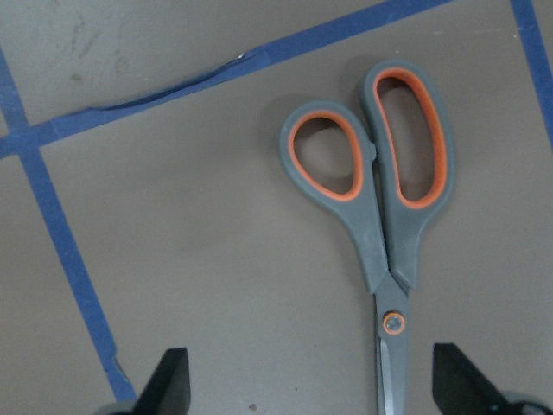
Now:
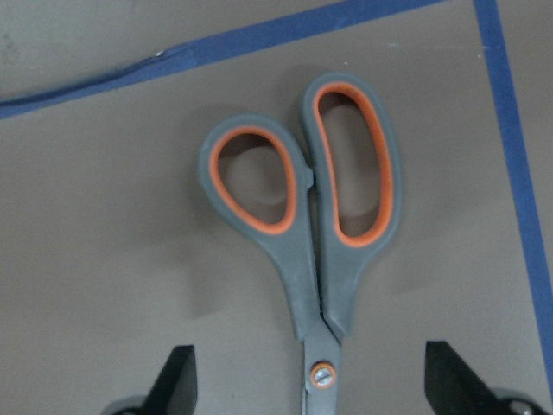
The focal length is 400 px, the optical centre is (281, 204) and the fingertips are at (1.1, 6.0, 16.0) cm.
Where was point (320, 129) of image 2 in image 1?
[380, 108]
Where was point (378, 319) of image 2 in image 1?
[438, 273]
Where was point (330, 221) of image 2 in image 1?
[393, 187]
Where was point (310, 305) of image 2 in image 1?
[379, 262]
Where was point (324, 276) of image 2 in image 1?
[390, 236]
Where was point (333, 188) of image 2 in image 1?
[394, 158]
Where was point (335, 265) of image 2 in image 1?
[399, 225]
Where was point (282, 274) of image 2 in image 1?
[353, 236]
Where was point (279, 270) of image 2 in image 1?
[350, 232]
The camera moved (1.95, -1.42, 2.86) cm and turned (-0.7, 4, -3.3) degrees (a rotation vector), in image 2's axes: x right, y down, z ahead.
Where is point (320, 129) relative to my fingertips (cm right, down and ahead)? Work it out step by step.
Match in image 1: (380, 108)
Lens distortion: small
Corrected for the turn = (380, 108) rotated by (0.7, -4, 3.3) degrees = (356, 109)
Shift in x = 356 - 320 = 36 px
Pixels from centre = 356 - 281 = 75 px
Depth = (focal length · move right - pixels from centre · move ahead) / shift = (400 · 1.95 - 75 · 2.86) / 36 = (780 - 214.5) / 36 = 565.5 / 36 = 15.7 cm
Right of the camera = (x - centre x) · depth / focal length = (320 - 281) · 15.7 / 400 = 1.5 cm
Down from the camera = (y - centre y) · depth / focal length = (129 - 204) · 15.7 / 400 = -2.9 cm
Offset = (right, down, depth) - fingertips = (1.5, -2.9, 15.7) - (1.1, 6.0, 16.0) = (0.4, -8.9, -0.3) cm
Between the fingers? no
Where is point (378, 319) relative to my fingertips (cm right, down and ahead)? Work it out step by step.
Match in image 1: (438, 273)
Lens distortion: small
Corrected for the turn = (438, 273) rotated by (0.7, -4, 3.3) degrees = (402, 274)
Shift in y = 274 - 319 = -45 px
Pixels from centre = 274 - 204 = 70 px
Depth = (focal length · move down - pixels from centre · move ahead) / shift = (400 · (-1.42) - 70 · 2.86) / (-45) = (-568 - 200.2) / (-45) = -768.2 / (-45) = 17.1 cm
Right of the camera = (x - centre x) · depth / focal length = (378 - 281) · 17.1 / 400 = 4.1 cm
Down from the camera = (y - centre y) · depth / focal length = (319 - 204) · 17.1 / 400 = 4.9 cm
Offset = (right, down, depth) - fingertips = (4.1, 4.9, 17.1) - (1.1, 6.0, 16.0) = (3.0, -1.1, 1.1) cm
Between the fingers? maybe
